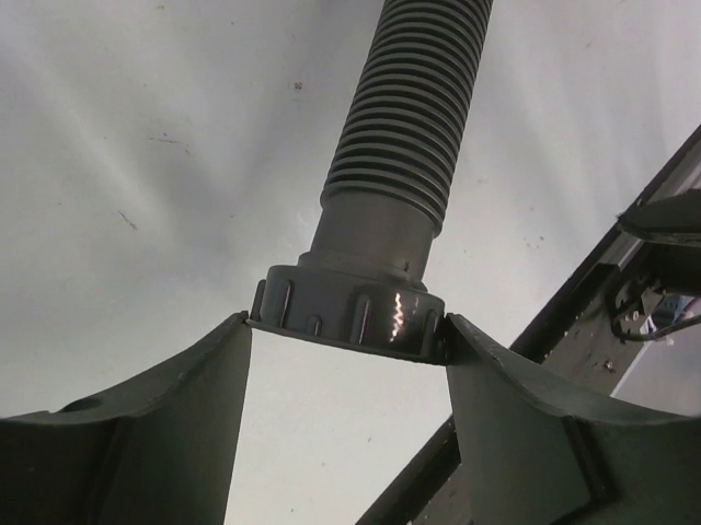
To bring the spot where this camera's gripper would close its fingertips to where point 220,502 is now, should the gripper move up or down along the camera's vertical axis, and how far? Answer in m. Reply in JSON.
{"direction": "down", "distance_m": 0.042}

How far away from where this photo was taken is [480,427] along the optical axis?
0.106 m

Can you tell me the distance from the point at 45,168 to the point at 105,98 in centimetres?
3.6

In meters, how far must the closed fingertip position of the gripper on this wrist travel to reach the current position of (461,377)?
0.044

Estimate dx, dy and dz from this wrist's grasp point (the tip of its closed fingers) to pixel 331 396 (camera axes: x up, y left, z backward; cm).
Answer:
(-5.9, 1.3, -10.4)

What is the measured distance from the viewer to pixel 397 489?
297 mm

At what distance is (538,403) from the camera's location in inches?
3.05

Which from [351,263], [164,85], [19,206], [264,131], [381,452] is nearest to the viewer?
[351,263]

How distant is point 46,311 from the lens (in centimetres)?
16.9

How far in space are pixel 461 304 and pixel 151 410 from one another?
0.255m

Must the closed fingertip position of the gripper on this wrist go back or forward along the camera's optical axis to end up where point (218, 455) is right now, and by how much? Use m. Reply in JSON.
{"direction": "back", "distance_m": 0.045}

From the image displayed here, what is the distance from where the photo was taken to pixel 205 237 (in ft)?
0.657

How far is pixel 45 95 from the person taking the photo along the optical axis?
6.27 inches

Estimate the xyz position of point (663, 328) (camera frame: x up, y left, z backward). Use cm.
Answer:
(-6.4, -31.6, -44.0)

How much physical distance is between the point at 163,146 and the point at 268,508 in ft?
0.653

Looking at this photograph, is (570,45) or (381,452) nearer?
(381,452)

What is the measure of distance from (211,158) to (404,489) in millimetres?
254

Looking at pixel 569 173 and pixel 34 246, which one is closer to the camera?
pixel 34 246

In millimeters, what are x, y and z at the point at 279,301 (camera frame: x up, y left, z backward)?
(-10, 22, -123)

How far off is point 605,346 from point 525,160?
0.716 ft

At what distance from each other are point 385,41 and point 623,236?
1.209 ft

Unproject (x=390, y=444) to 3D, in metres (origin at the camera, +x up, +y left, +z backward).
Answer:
(-0.119, -0.022, -0.285)

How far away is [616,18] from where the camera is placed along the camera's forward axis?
0.354 m

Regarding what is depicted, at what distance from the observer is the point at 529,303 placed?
0.348 m

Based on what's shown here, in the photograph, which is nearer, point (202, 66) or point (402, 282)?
point (402, 282)

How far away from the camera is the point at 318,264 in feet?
0.422

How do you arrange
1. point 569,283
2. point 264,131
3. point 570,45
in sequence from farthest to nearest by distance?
point 569,283, point 570,45, point 264,131
